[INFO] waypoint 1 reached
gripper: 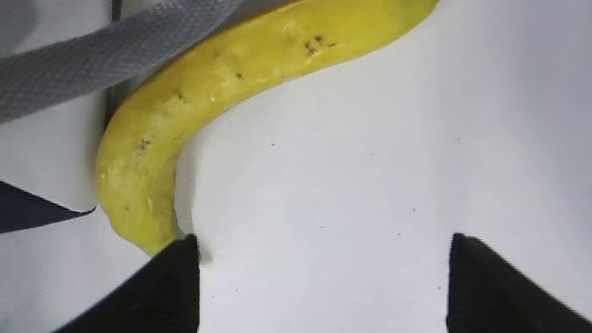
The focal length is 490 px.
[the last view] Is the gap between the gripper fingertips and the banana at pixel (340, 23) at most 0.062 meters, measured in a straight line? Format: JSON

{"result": false}

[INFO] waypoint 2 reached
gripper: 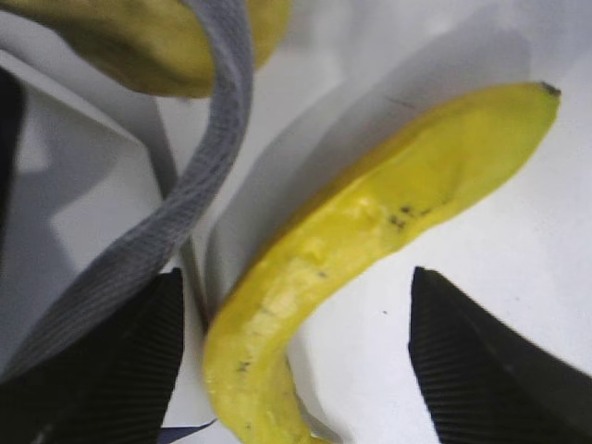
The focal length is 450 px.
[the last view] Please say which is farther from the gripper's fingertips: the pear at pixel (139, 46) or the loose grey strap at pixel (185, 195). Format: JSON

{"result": "pear"}

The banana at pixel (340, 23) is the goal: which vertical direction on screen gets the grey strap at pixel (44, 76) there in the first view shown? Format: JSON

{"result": "up"}

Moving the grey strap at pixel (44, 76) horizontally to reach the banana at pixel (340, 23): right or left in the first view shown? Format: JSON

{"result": "right"}

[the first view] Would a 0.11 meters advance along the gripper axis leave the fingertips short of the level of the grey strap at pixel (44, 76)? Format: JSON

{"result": false}

